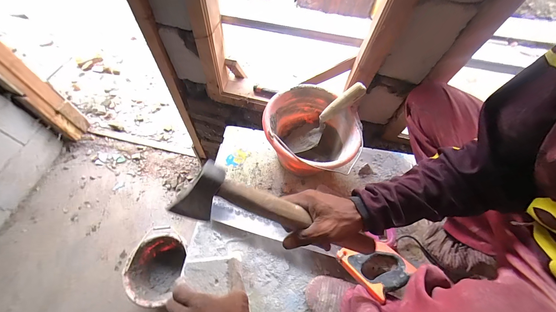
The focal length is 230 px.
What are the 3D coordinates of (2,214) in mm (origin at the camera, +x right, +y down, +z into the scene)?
(-1538, 327, 1311)

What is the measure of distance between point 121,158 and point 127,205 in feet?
1.108

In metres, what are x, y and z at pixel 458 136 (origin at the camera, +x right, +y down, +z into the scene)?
(0.368, -0.040, 0.480)

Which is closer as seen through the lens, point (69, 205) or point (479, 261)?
point (479, 261)

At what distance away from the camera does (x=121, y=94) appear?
177.4 cm

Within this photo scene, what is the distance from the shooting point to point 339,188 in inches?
26.23

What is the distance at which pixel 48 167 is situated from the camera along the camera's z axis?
148.5 cm

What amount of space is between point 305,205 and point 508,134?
267mm

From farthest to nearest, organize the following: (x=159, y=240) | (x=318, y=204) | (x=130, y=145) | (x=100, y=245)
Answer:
(x=130, y=145), (x=100, y=245), (x=159, y=240), (x=318, y=204)

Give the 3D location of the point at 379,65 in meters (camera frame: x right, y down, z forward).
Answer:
(0.266, -0.238, 0.616)

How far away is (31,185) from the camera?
55.64 inches

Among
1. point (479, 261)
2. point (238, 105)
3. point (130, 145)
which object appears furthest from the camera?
point (130, 145)

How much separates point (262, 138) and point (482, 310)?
2.026 feet

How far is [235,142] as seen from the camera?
0.720 metres

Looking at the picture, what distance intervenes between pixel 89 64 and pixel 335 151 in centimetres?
216.0

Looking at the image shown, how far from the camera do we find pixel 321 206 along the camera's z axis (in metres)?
0.322

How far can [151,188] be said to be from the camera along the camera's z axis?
144.7 centimetres

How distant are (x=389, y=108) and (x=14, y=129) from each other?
184.4 centimetres

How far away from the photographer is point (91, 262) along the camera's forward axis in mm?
1244

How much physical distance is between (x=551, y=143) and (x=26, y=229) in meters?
2.030

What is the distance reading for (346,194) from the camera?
0.657m

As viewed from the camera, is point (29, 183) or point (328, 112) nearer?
point (328, 112)

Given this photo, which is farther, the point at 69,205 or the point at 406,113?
the point at 69,205
